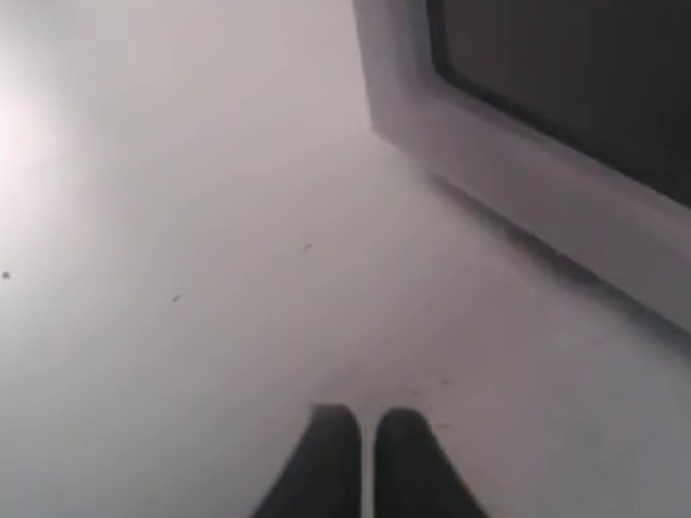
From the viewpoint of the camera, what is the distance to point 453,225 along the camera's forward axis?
48.2cm

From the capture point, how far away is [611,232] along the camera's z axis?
410 millimetres

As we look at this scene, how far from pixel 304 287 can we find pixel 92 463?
0.130 meters

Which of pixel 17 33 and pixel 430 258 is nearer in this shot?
pixel 430 258

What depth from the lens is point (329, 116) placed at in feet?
1.899

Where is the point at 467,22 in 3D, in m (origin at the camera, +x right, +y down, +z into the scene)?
(0.059, -0.114, 0.435)

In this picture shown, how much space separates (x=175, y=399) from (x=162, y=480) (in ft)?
0.140

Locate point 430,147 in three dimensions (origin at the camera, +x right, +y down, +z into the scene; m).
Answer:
(0.047, -0.061, 0.495)

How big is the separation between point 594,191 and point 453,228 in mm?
92

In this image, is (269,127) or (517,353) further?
(269,127)

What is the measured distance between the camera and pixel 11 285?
1.631 feet

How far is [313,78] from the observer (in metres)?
0.619

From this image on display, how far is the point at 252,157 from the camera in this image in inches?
21.74

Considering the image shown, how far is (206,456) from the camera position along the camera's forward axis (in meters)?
0.391

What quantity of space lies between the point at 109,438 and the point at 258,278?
0.360 ft

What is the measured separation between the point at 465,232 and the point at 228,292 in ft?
0.418

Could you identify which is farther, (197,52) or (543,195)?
(197,52)

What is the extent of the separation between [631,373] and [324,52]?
1.154 ft

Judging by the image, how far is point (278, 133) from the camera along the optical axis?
570 millimetres

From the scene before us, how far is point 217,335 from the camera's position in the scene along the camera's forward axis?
44.2 cm

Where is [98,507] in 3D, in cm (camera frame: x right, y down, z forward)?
(-10.2, 10.3, 38.2)
